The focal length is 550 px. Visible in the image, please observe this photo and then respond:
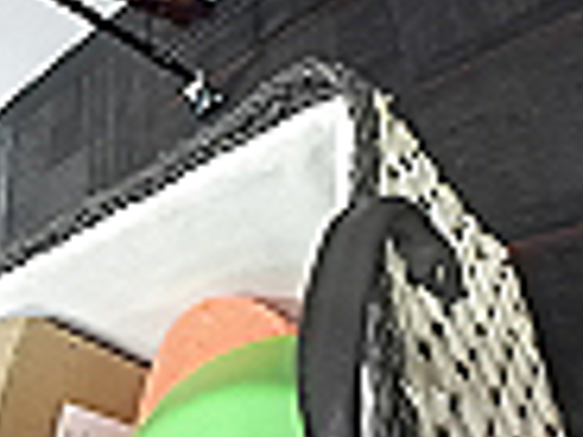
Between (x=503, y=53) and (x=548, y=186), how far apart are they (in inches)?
9.07

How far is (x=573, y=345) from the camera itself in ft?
2.39

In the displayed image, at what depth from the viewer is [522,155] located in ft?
2.72

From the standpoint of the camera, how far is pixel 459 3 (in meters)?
0.96

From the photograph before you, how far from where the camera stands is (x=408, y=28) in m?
1.00

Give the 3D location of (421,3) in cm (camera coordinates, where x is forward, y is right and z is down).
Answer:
(100.4, 22.5, -37.9)

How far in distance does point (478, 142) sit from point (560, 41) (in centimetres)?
17.8

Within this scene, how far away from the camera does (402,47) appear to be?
3.291 ft

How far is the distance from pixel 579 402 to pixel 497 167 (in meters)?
0.33

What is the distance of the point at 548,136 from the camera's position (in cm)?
81.5

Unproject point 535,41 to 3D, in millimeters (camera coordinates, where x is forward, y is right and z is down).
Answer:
(862, 359, -263)

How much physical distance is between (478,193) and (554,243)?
0.13m

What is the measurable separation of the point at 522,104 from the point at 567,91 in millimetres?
58

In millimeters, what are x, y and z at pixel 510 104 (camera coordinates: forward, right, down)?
(859, 322, -169)

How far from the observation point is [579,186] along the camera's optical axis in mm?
772

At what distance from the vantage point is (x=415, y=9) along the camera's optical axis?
1008 millimetres

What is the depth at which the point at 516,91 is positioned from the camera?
859mm
